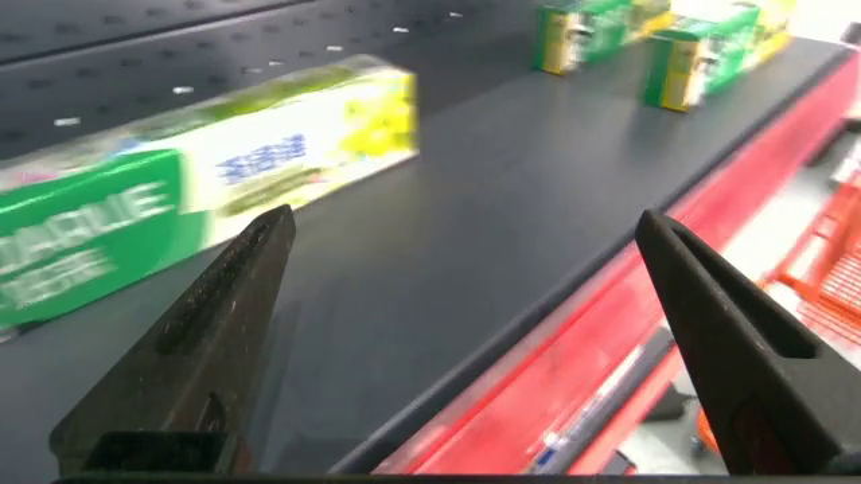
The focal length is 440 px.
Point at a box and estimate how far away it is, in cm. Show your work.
Location: (163, 183)
Edge pixels: (172, 113), (221, 241)
Apparent size = sqrt((221 - 172)**2 + (241 - 113)**2) = 137 px
Physical size ~ 6.1 cm
Distance from the camera = focal length * physical size / apparent size = 440 * 6.1 / 137 = 19.6 cm
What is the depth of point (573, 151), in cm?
27.0
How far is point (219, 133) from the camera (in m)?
0.19
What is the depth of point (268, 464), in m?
0.14
